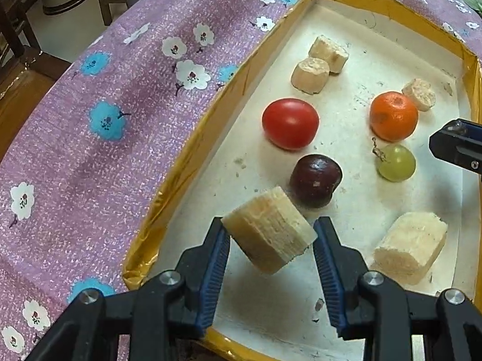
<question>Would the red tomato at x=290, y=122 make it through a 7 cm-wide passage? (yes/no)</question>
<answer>Yes</answer>
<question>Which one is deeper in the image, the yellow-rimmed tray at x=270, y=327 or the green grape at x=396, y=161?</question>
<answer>The green grape</answer>
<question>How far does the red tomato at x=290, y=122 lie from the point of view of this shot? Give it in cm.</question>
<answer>Roughly 15.2 cm</answer>
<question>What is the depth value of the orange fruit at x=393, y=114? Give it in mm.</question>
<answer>Roughly 171 mm</answer>
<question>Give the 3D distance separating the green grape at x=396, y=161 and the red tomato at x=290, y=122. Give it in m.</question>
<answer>Roughly 0.072 m</answer>
